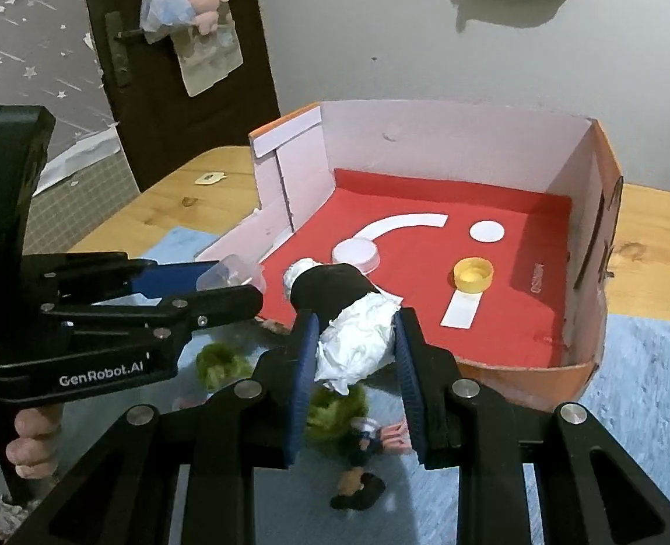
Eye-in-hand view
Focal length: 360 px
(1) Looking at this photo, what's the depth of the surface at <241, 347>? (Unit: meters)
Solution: ~0.26 m
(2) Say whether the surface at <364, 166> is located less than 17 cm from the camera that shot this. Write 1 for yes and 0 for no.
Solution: 0
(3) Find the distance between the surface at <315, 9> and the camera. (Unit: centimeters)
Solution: ~118 cm
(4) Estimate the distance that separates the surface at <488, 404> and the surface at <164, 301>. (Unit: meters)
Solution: ~0.13 m
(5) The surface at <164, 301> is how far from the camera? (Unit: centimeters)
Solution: ~15 cm
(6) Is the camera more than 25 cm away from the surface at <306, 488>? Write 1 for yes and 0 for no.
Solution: 0
